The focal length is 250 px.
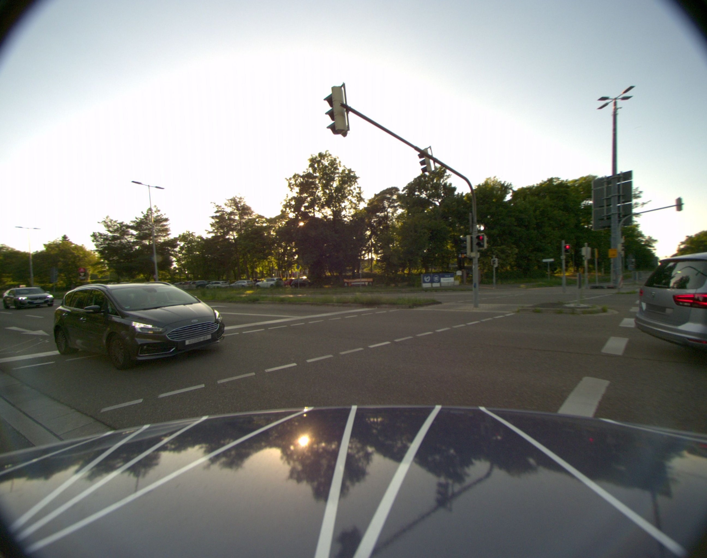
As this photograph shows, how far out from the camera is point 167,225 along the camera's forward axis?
153 ft

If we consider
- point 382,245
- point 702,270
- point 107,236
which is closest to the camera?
point 702,270

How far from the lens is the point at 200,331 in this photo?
5.17 meters

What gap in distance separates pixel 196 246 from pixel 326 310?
66221 millimetres

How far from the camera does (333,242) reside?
29566mm

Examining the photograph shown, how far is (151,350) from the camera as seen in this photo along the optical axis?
4.44m

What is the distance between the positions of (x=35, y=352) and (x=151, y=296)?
4.32 metres

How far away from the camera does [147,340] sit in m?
4.51

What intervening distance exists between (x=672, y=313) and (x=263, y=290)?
117 feet

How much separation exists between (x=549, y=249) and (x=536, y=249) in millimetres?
1450

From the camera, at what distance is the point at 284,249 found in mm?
51889

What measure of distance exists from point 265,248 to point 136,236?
2098 cm

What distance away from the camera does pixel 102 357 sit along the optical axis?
15.6 feet

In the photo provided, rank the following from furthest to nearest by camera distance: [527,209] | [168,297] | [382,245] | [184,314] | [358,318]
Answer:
[527,209], [382,245], [358,318], [168,297], [184,314]

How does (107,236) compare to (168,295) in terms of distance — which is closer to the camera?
(168,295)

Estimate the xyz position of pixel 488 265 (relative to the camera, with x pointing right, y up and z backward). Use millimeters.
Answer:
(18460, 2222, -34406)

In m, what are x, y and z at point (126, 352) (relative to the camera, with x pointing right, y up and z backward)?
(-3.98, -1.23, -4.33)

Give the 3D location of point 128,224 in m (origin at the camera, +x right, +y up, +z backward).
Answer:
(-39.14, 9.93, -42.84)

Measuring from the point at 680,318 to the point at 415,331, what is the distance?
4652mm

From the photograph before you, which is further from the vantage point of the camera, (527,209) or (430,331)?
(527,209)

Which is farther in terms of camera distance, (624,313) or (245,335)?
(245,335)

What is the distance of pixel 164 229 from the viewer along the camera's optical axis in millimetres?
45297

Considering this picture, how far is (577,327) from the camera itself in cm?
692
